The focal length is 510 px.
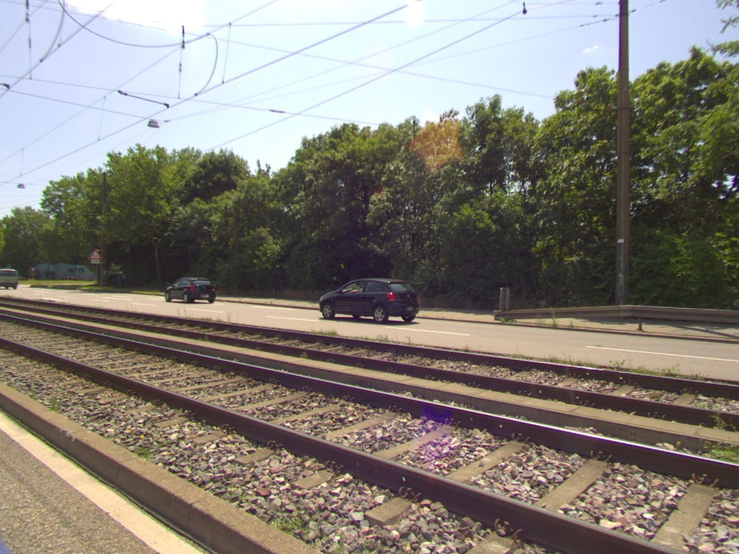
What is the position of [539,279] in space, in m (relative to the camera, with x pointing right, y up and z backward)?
(7.44, -0.09, -22.35)

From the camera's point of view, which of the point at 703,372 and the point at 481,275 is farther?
the point at 481,275

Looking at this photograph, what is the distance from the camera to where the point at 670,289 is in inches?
679

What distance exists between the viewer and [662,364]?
30.7 ft

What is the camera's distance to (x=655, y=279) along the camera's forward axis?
17753 mm

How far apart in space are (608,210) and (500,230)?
455 centimetres

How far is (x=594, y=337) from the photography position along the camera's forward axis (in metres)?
14.5

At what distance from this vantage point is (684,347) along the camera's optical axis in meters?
12.3

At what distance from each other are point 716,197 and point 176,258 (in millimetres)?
41361

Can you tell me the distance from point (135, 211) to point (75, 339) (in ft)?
152

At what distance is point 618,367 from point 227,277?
109 ft

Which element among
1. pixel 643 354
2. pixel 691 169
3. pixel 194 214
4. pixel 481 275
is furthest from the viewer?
pixel 194 214

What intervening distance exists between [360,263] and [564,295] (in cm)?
1450

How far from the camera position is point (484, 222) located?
21893mm

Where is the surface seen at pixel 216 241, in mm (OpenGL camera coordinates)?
(-13055, 2984, -43906)

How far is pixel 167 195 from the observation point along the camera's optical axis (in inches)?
2043

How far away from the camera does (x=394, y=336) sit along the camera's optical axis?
14256 millimetres

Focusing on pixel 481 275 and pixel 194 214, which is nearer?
pixel 481 275

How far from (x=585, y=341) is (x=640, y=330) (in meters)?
2.92

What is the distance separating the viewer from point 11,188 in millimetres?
42112

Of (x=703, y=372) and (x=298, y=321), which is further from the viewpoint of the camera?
(x=298, y=321)

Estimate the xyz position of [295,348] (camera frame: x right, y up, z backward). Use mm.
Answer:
(-1538, -1440, -10697)

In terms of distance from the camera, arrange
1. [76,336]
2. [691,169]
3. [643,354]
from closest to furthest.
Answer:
[643,354] < [76,336] < [691,169]
